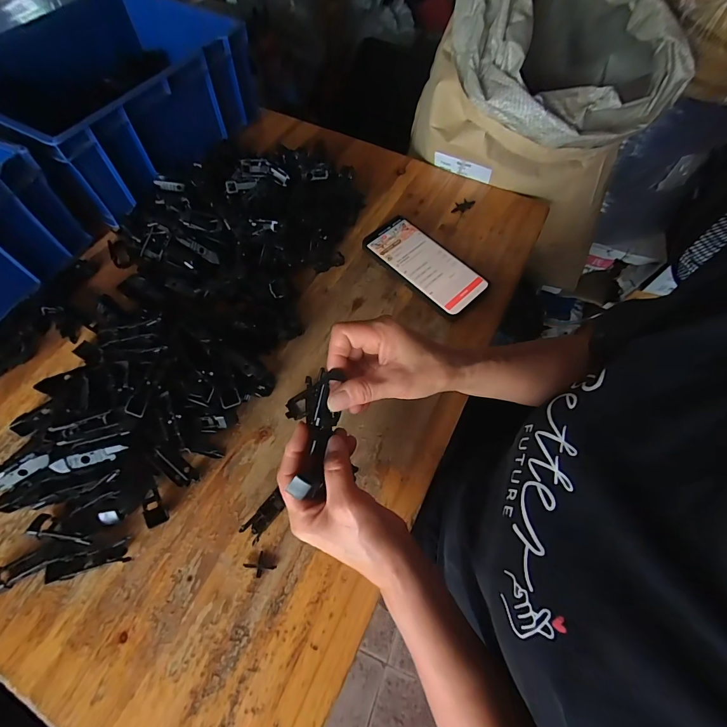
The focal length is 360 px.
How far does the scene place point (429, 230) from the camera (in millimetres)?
514

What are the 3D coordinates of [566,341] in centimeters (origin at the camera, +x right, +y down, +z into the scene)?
(20.8, -2.2, 37.1)

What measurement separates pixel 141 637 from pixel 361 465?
0.23m

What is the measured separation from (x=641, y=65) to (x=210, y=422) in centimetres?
83.0

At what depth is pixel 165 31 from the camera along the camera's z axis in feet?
1.88

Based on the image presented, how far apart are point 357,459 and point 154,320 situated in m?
0.26

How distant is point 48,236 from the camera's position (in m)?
0.44

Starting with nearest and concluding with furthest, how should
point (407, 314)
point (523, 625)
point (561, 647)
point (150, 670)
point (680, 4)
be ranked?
1. point (561, 647)
2. point (523, 625)
3. point (150, 670)
4. point (407, 314)
5. point (680, 4)

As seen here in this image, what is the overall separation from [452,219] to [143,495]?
0.51 metres

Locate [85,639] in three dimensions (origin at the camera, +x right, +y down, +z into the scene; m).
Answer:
(-0.229, 0.227, 0.300)

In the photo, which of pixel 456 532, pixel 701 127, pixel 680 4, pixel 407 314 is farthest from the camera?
pixel 701 127

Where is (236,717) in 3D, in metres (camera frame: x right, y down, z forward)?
(-0.096, 0.269, 0.277)

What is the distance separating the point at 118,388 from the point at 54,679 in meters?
0.24

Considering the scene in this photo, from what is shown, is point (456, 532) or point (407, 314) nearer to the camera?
point (456, 532)

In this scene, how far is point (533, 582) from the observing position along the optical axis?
0.21m

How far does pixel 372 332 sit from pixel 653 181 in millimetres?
798

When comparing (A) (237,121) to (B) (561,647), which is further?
(A) (237,121)

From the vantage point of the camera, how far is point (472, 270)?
465 millimetres

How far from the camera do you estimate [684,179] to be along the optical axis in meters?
0.71

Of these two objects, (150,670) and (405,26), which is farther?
(405,26)

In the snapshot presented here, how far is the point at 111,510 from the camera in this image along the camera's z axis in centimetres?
33.3

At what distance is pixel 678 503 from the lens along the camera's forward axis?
17.0 cm

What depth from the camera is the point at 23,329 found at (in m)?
0.42
